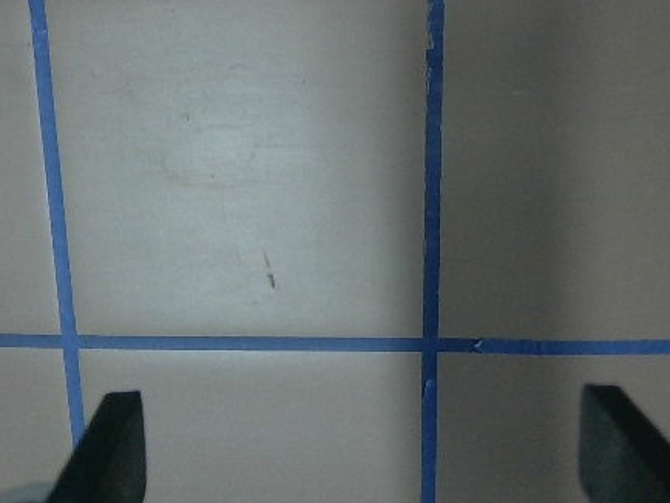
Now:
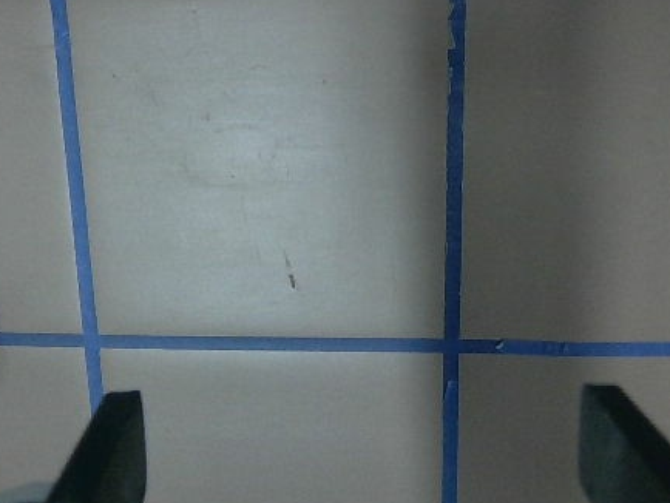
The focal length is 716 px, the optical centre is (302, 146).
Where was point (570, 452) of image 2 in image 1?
[547, 450]
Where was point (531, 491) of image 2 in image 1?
[509, 489]
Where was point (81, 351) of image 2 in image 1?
[59, 352]
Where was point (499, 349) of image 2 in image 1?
[477, 348]
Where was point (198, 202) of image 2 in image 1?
[177, 202]
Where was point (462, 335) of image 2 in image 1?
[440, 334]
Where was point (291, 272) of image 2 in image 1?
[270, 272]
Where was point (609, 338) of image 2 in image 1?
[585, 337]
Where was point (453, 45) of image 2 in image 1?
[431, 45]
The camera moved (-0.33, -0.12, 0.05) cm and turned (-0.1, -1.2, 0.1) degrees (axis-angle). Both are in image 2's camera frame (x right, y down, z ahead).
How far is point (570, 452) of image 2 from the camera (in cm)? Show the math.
Same point in image 1: (547, 450)
Lens distortion: small
Without the rotation = (547, 450) rotated by (0.1, 1.2, -0.1) degrees = (564, 450)
Parallax in x = 564 − 570 = -6 px, too small to triangulate
Estimated depth ≈ 47.4 cm
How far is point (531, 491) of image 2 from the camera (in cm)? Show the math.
Same point in image 1: (509, 489)
Lens distortion: small
Without the rotation = (509, 489) rotated by (0.1, 1.2, -0.1) degrees = (526, 489)
Parallax in x = 526 − 531 = -5 px, too small to triangulate
Estimated depth ≈ 48.2 cm
